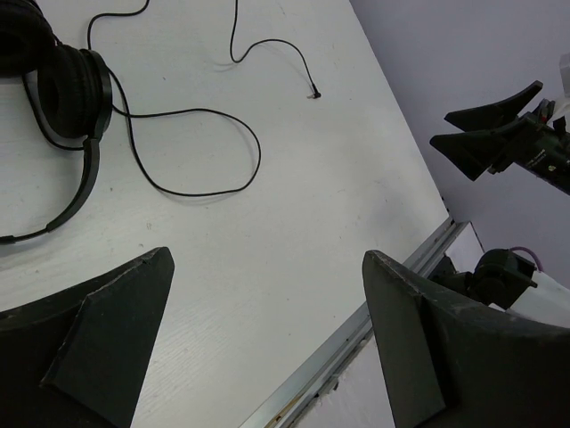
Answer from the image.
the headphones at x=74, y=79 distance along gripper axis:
15.0 centimetres
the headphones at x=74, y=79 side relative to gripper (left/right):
left
